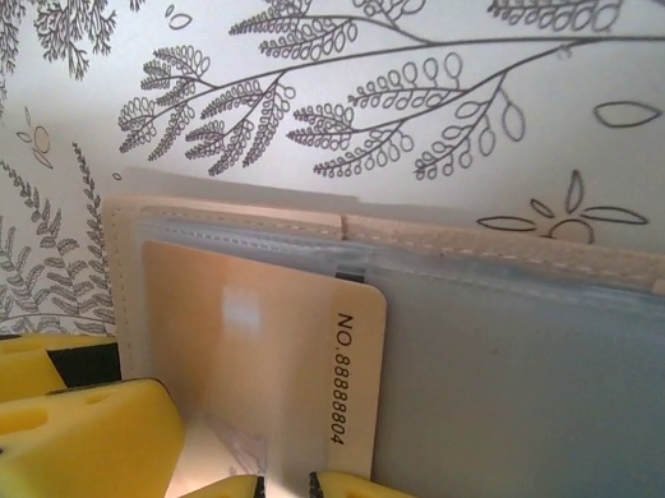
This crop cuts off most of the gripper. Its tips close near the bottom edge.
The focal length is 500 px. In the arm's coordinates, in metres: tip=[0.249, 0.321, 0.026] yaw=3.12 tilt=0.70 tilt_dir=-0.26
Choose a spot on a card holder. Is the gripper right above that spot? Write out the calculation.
Card holder: pixel (483, 249)
Going straight down, the gripper lands at: (301, 485)
Gap right in the picture ~ 0.028 m
Gap up in the picture ~ 0.048 m
Picture right, in the arm's axes = (cos(yaw), sin(yaw)) = (cos(3.12), sin(3.12)) = (-1.000, 0.022)
Picture up, in the arm's axes = (-sin(yaw), cos(yaw)) = (-0.022, -1.000)
Move = gap right * picture right + gap up * picture up = 0.028 * (-1.000, 0.022) + 0.048 * (-0.022, -1.000) = (-0.029, -0.047) m
Target = tip + move = (0.249, 0.321) + (-0.029, -0.047) = (0.220, 0.274) m
Length of the move = sqrt((-0.029)**2 + (-0.047)**2) = 0.055 m
Lined up (within 0.02 m)? 0.055 >= 0.02, so no
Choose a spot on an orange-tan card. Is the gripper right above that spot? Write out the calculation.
Orange-tan card: pixel (253, 345)
Going straight down, the gripper lands at: (301, 485)
Gap right in the picture ~ -0.011 m
Gap up in the picture ~ 0.027 m
Picture right, in the arm's axes = (cos(yaw), sin(yaw)) = (cos(3.12), sin(3.12)) = (-1.000, 0.022)
Picture up, in the arm's axes = (-sin(yaw), cos(yaw)) = (-0.022, -1.000)
Move = gap right * picture right + gap up * picture up = -0.011 * (-1.000, 0.022) + 0.027 * (-0.022, -1.000) = (0.010, -0.027) m
Target = tip + move = (0.249, 0.321) + (0.010, -0.027) = (0.259, 0.294) m
Length of the move = sqrt(0.010**2 + (-0.027)**2) = 0.029 m
Lined up (within 0.02 m)? 0.029 >= 0.02, so no
